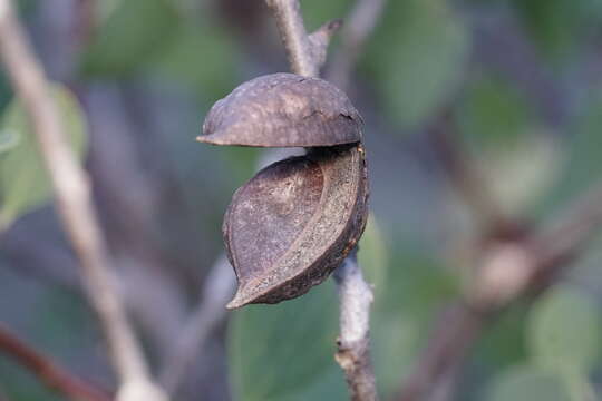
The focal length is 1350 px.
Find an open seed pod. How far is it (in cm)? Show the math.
Position in the image: (292, 189)
Edges: (288, 299), (294, 76)
Size in the image = √((294 - 288)² + (299 - 76)²) = 223 px
Actual size ≈ 2.9 cm
Depth = focal length · actual size / size in the image = 1350 · 2.9 / 223 = 17.6 cm
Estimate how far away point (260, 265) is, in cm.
17.6
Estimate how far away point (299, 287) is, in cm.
17.5
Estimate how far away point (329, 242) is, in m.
0.17
